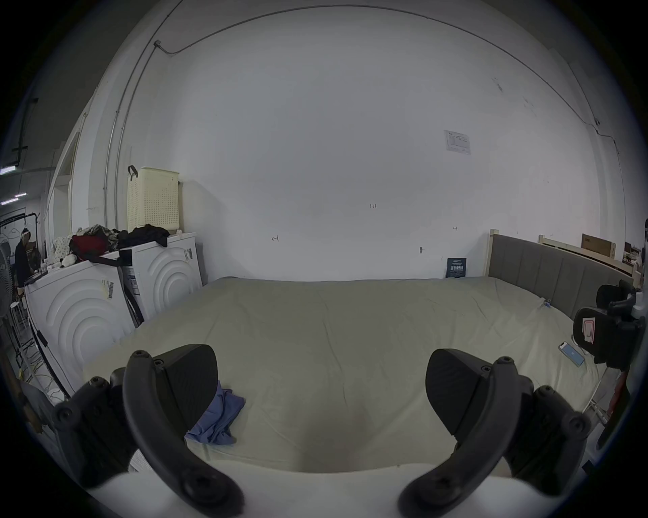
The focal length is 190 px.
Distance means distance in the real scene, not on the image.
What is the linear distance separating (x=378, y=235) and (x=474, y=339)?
831mm

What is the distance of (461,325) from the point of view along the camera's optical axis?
1.898 feet

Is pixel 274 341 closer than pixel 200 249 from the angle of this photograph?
Yes

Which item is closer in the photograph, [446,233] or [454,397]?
[454,397]

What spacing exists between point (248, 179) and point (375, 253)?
0.981m

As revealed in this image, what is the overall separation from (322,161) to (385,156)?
409 millimetres

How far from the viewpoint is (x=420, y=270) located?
1.206 meters

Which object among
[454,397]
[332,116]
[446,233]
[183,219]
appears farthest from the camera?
[183,219]

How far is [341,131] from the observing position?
104.8cm

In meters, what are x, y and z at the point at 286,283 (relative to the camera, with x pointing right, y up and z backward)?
(-0.230, -0.140, -1.131)

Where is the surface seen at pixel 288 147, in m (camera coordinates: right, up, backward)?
(-0.235, 0.736, -1.096)

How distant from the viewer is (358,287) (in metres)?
1.027

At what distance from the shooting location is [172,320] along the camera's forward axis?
2.090 ft

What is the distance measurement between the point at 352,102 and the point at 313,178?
623 millimetres

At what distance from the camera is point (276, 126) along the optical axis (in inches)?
41.92

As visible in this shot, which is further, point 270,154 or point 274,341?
point 270,154

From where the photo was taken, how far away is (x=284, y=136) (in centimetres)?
107.9

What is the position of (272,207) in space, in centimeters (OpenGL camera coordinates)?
(-34.0, 34.5, -119.3)

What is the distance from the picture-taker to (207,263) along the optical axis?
4.330 feet

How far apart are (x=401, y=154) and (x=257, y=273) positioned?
4.155 ft

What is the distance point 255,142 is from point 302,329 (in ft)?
3.976

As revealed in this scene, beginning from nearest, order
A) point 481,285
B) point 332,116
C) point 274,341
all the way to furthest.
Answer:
point 274,341
point 481,285
point 332,116

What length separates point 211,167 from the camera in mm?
1154
